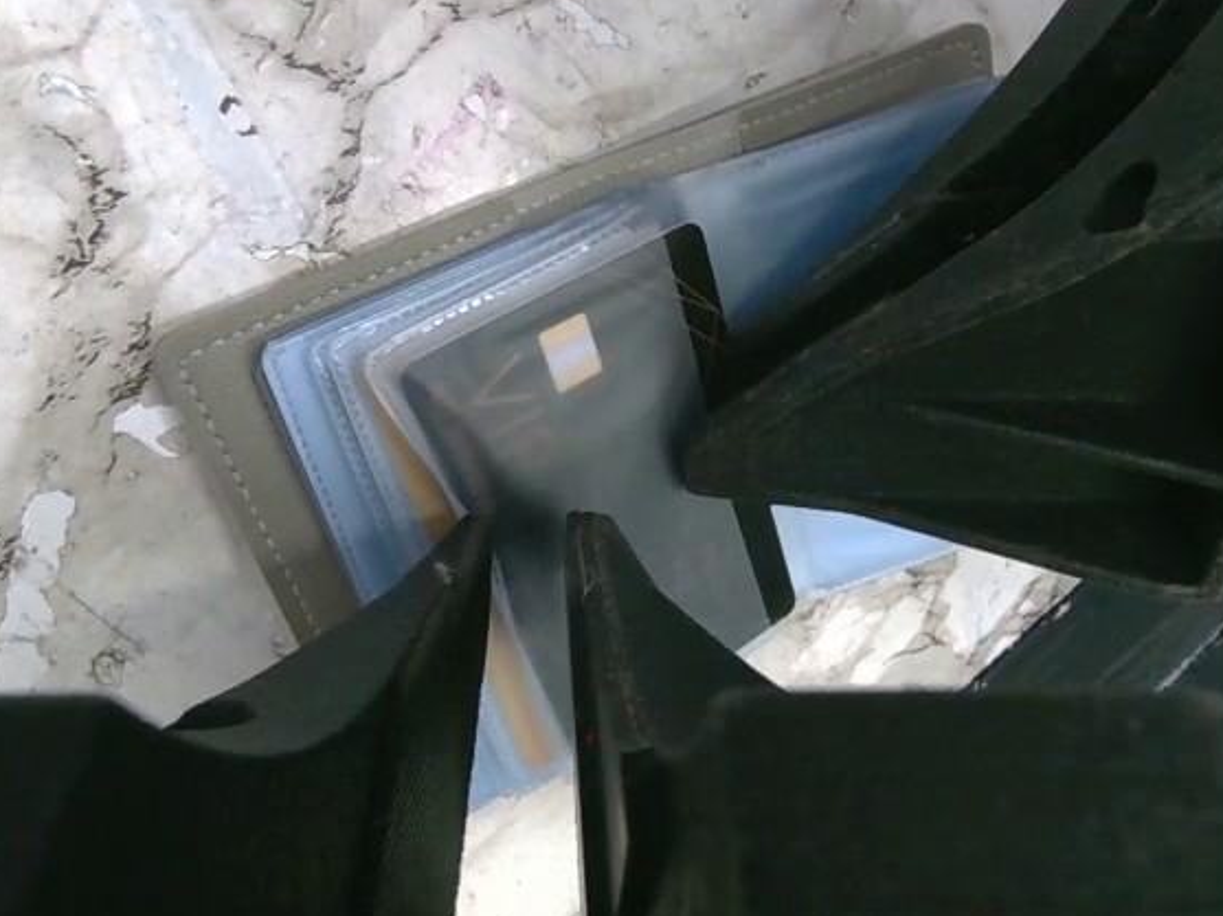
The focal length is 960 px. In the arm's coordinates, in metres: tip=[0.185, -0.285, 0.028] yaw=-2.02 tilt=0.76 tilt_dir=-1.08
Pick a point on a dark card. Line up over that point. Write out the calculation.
Dark card: pixel (556, 400)
Where the gripper would land: (517, 523)
Error right in the picture ≈ 0.007 m
Error up in the picture ≈ 0.020 m
Picture right, in the arm's axes = (cos(yaw), sin(yaw)) = (cos(-2.02), sin(-2.02)) = (-0.434, -0.901)
Picture up, in the arm's axes = (-sin(yaw), cos(yaw)) = (0.901, -0.434)
Move = error right · picture right + error up · picture up = 0.007 · (-0.434, -0.901) + 0.020 · (0.901, -0.434) = (0.015, -0.015) m
New position = tip + move = (0.185, -0.285) + (0.015, -0.015) = (0.200, -0.300) m
Distance to move = √(0.015² + (-0.015)²) = 0.021 m
Already lined up (within 0.02 m)? 0.021 ≥ 0.02, so no
